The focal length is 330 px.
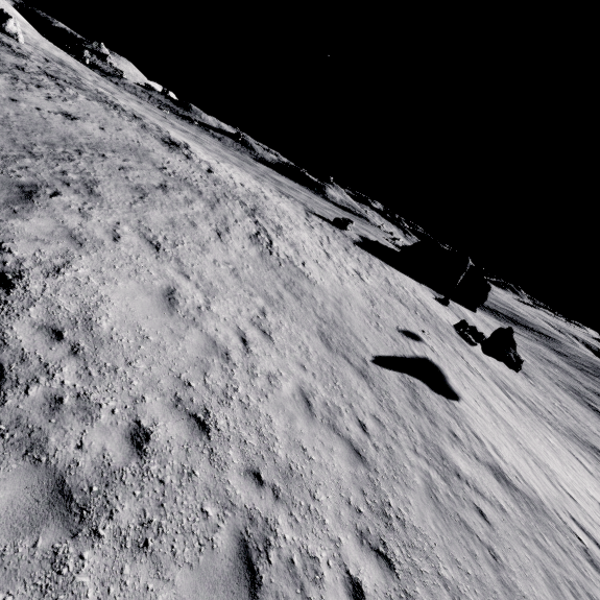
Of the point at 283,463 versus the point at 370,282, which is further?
the point at 370,282

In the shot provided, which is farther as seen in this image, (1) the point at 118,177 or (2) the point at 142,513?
(1) the point at 118,177

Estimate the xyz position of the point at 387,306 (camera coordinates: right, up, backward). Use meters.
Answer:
(5.96, -0.42, -22.43)

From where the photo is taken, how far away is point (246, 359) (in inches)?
324

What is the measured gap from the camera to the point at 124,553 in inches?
156

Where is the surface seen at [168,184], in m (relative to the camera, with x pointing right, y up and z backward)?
(-5.58, 4.93, -14.53)

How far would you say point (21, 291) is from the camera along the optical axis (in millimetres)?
5984

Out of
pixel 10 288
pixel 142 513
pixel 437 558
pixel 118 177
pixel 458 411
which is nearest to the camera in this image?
pixel 142 513

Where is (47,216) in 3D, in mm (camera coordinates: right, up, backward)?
(-5782, 1913, -7924)

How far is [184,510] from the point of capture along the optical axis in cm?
467

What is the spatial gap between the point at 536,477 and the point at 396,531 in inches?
465

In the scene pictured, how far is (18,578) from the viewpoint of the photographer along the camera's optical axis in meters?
3.37

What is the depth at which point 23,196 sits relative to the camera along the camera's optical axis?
315 inches

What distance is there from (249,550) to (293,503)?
120 cm

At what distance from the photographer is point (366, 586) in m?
5.32

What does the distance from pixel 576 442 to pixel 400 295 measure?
62.4 feet

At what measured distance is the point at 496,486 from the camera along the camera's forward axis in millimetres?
10938

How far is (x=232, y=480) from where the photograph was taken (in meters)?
5.42

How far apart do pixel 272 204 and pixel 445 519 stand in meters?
23.0

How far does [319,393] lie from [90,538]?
19.4ft

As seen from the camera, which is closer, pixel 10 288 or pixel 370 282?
pixel 10 288

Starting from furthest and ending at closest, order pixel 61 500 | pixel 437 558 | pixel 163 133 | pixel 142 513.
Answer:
pixel 163 133 > pixel 437 558 > pixel 142 513 > pixel 61 500

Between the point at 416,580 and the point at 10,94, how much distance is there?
18829 mm
